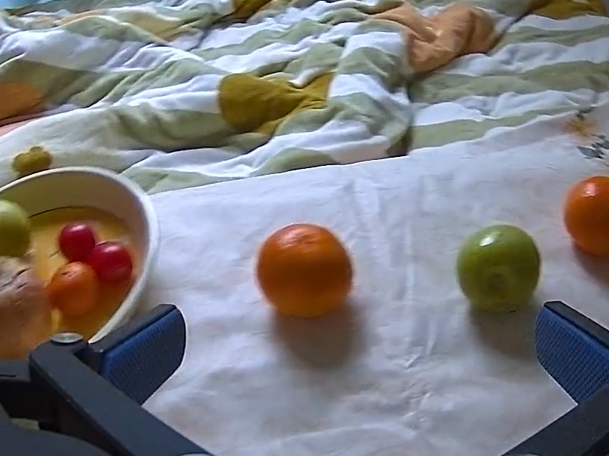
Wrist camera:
the green apple at (497, 259) width estimate = 4.9 centimeters.
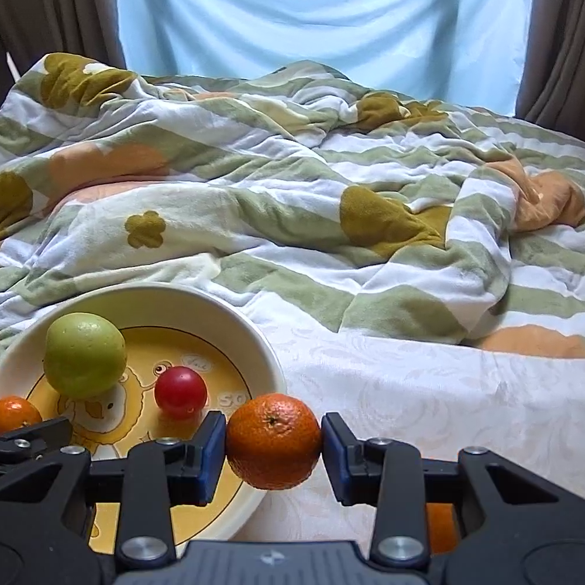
the red tomato at (178, 388) width estimate = 3.0 centimeters.
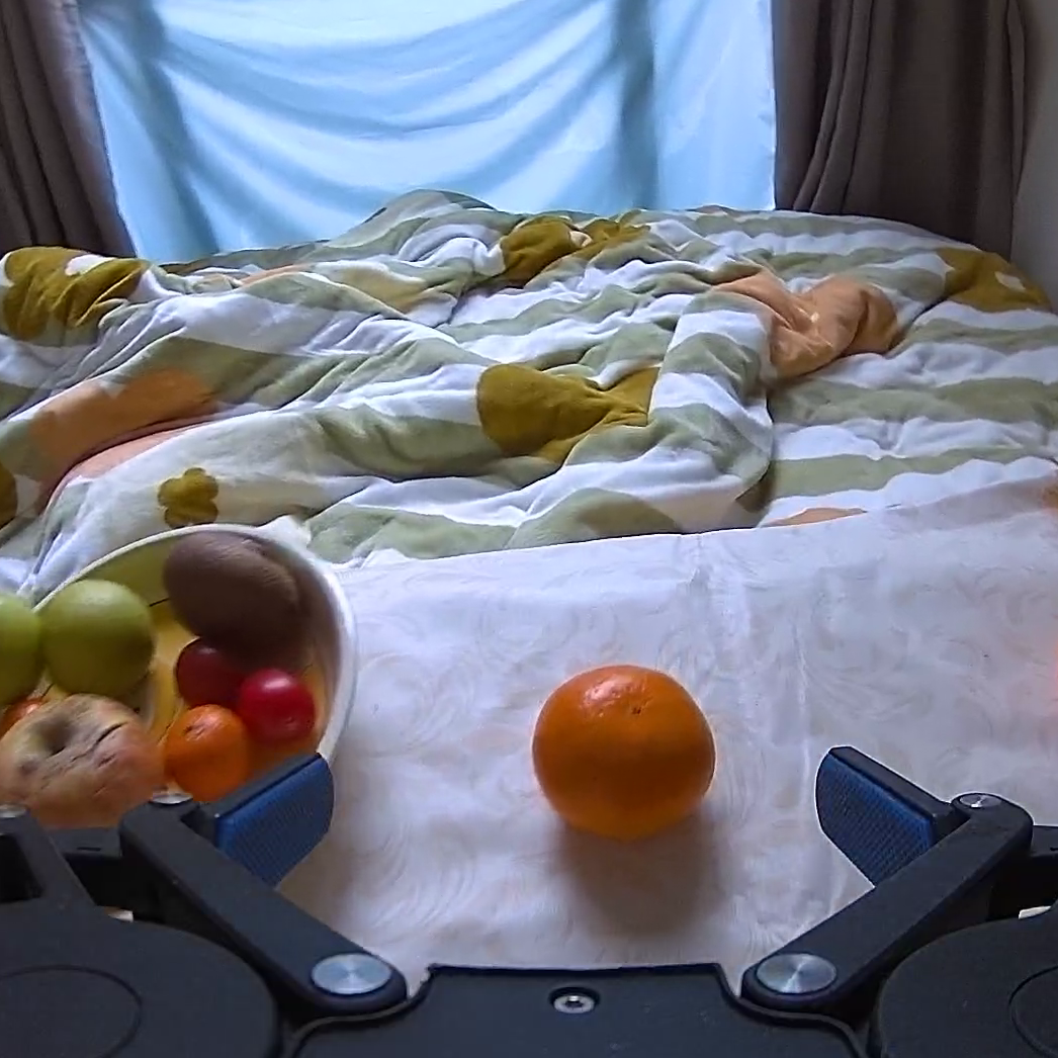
the orange at (621, 738) width estimate = 5.5 centimeters.
